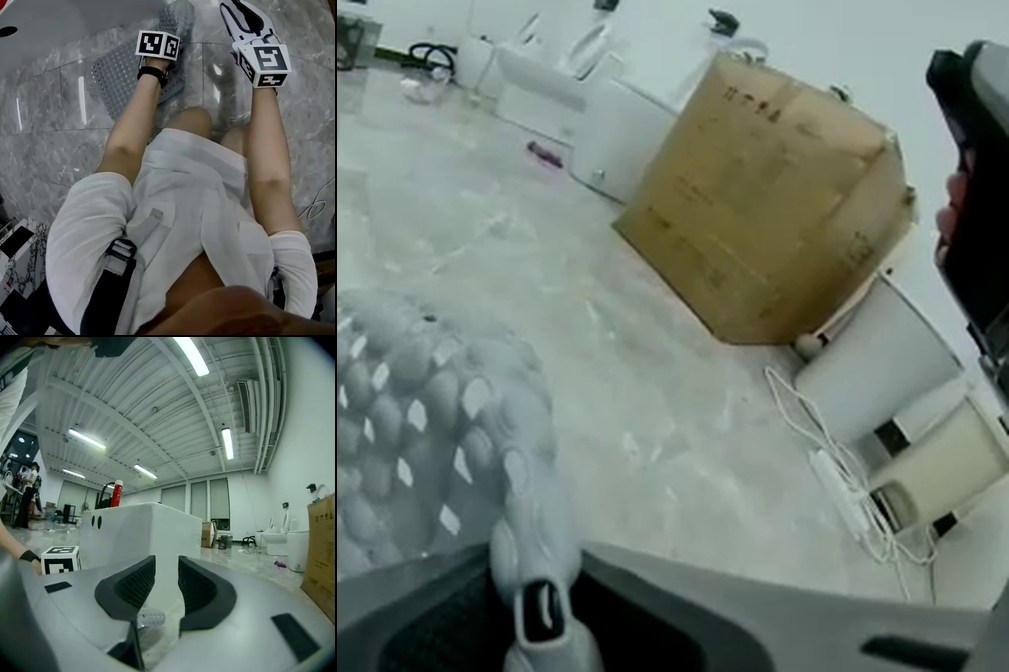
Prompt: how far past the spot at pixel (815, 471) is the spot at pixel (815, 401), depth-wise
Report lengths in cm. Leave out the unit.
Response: 26.0

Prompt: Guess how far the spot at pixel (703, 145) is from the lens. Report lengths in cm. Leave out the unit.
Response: 98.0

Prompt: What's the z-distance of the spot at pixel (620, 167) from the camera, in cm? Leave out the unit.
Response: 144.0

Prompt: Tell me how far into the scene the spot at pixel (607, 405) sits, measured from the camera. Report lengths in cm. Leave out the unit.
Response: 51.8

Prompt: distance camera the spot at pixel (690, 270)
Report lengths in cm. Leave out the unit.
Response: 102.4

